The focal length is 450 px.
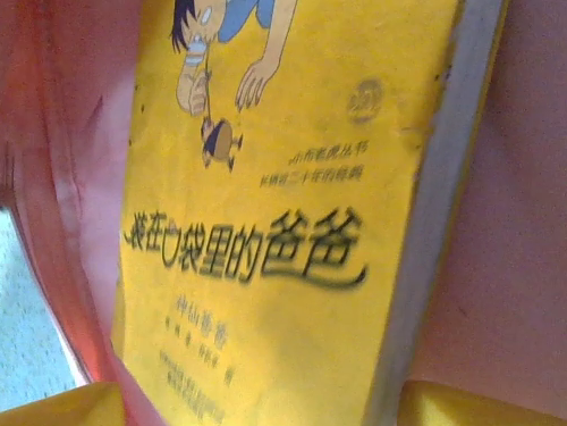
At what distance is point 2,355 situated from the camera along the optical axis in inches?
12.51

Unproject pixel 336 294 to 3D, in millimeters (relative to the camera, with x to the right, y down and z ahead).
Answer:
(11, 17, 94)

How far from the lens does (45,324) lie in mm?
283

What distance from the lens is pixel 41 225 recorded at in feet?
0.683

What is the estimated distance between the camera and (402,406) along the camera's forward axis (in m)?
0.091

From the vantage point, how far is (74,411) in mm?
73

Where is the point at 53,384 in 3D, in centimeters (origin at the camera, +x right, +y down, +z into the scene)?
(-15.1, 11.2, 27.4)

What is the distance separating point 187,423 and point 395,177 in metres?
0.096

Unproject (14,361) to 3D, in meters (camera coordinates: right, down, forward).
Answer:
(-0.199, 0.109, 0.307)

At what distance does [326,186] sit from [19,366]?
12.13 inches

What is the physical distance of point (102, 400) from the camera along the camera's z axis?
79 mm

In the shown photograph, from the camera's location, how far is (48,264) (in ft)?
0.670

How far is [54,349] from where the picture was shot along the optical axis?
275mm

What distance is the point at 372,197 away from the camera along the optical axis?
0.091 m

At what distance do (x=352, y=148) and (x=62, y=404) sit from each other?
0.075m
